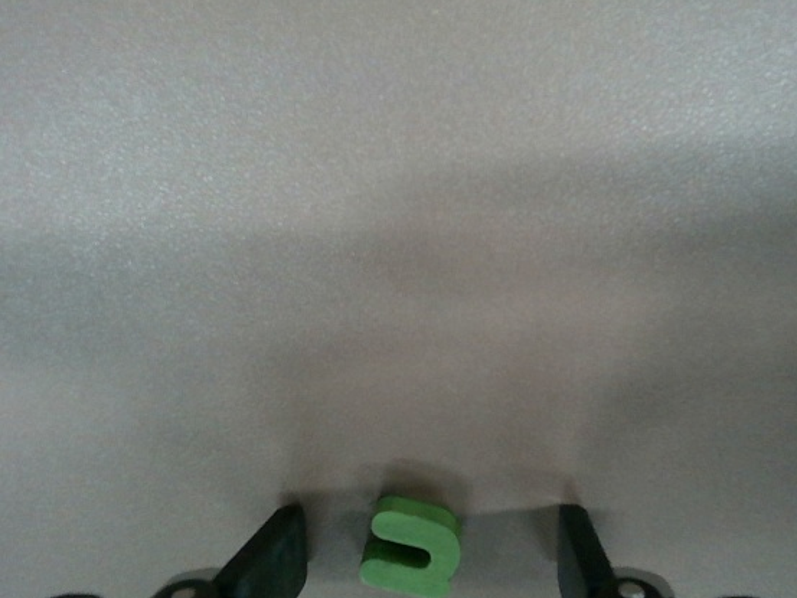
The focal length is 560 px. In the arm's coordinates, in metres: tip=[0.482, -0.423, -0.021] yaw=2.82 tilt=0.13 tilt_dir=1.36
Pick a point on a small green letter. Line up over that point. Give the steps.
Small green letter: pixel (411, 546)
Spot straight below the gripper: (430, 548)
Gap right in the image ≈ -0.005 m
Gap up in the image ≈ 0.008 m
Image right, in the arm's axes = (cos(yaw), sin(yaw)) = (cos(2.82), sin(2.82)) = (-0.949, 0.316)
Image up, in the arm's axes = (-sin(yaw), cos(yaw)) = (-0.316, -0.949)
Move = gap right × image right + gap up × image up = -0.005 × (-0.949, 0.316) + 0.008 × (-0.316, -0.949) = (0.002, -0.009) m
Goal = tip + move = (0.482, -0.423) + (0.002, -0.009) = (0.484, -0.432) m
Length of the move = √(0.002² + (-0.009)²) = 0.009 m
Already lined up (within 0.02 m)? 0.009 < 0.02, so yes
